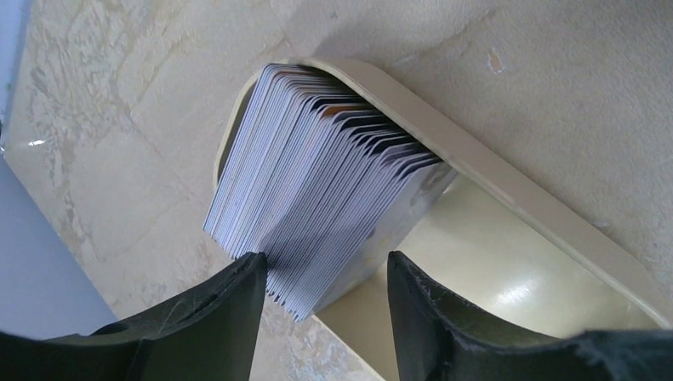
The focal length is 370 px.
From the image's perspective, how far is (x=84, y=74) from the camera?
272mm

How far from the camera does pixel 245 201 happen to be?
145mm

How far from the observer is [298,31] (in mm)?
176

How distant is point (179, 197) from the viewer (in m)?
0.263

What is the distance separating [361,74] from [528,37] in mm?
62

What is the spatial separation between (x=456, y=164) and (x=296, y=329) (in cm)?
17.8

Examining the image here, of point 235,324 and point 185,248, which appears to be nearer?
point 235,324

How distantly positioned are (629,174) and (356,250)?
102 mm

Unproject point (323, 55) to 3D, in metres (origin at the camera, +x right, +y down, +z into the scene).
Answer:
(-0.006, -0.063, 0.173)

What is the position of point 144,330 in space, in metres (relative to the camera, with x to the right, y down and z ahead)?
(-0.037, 0.027, 0.069)

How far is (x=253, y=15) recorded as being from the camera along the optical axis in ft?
0.607

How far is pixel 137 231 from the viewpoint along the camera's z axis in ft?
1.011

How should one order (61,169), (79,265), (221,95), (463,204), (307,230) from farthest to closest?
(79,265), (61,169), (221,95), (463,204), (307,230)

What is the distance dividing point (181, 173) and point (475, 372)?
242mm

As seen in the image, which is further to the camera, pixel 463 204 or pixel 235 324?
pixel 463 204

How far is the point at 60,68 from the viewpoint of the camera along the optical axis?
0.285 m

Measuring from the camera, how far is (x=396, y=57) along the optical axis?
156 mm
